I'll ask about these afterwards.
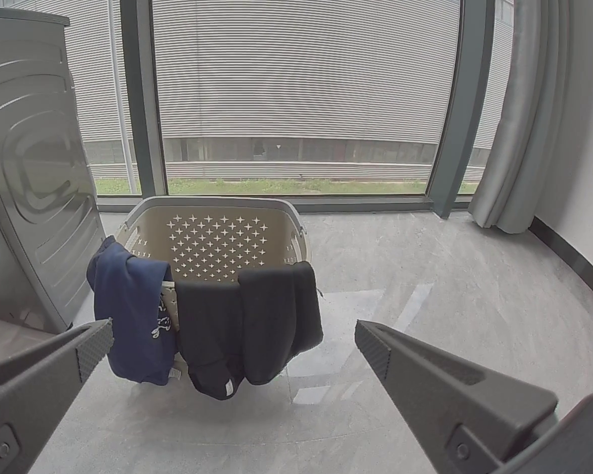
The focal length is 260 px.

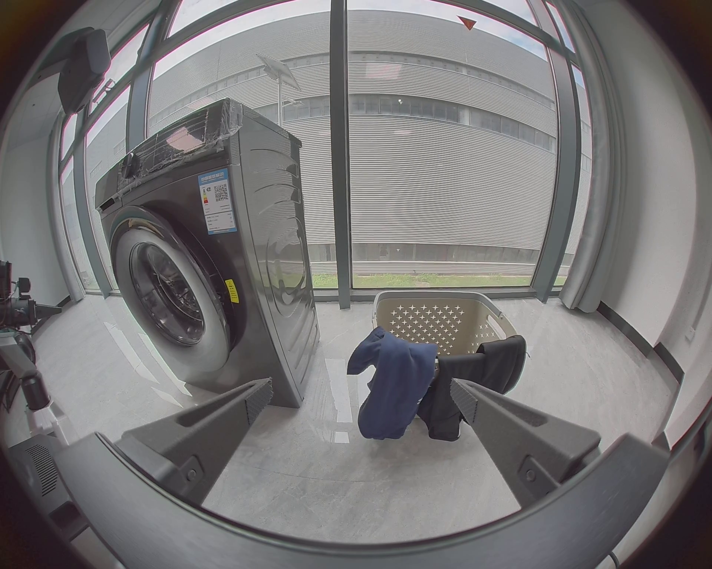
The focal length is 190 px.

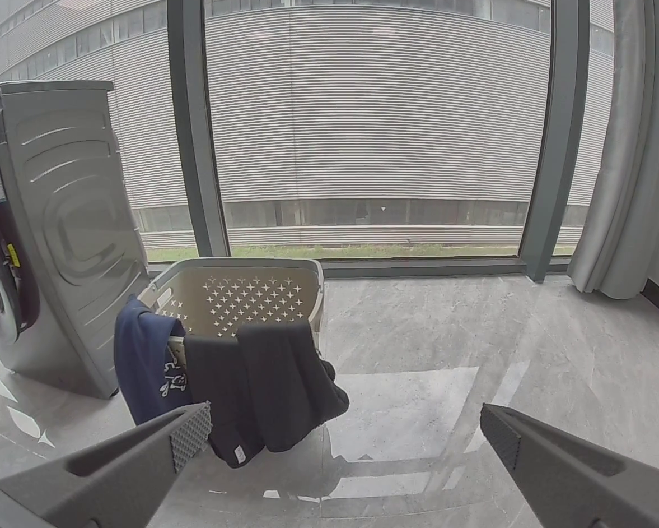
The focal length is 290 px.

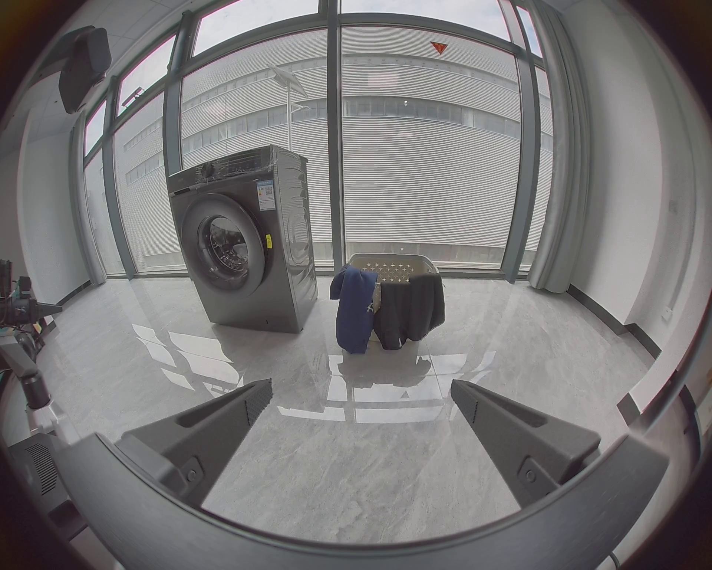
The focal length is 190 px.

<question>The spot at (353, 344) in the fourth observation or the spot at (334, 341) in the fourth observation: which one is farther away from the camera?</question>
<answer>The spot at (334, 341) in the fourth observation</answer>
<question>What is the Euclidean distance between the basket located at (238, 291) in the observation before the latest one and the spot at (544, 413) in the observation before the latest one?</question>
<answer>~869 millimeters</answer>
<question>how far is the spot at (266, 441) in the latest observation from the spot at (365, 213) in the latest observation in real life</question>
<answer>~1421 millimeters</answer>
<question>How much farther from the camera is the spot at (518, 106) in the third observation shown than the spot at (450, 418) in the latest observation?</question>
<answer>461 millimeters</answer>
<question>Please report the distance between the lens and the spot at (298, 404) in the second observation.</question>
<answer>~557 millimeters</answer>
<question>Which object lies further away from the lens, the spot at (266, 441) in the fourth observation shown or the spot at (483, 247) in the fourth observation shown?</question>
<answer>The spot at (483, 247) in the fourth observation shown</answer>
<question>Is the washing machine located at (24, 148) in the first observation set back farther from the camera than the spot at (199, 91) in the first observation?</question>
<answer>No</answer>
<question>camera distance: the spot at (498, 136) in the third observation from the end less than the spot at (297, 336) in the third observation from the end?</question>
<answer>No</answer>
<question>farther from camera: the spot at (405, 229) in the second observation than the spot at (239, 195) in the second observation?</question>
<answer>Yes</answer>
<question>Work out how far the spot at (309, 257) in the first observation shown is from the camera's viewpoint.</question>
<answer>~467 millimeters</answer>
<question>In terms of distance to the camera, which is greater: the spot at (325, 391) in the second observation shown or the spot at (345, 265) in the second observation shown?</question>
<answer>The spot at (345, 265) in the second observation shown</answer>
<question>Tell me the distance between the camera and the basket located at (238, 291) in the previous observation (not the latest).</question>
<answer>~720 millimeters</answer>
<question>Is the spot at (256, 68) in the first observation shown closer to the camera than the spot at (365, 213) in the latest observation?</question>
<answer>Yes</answer>
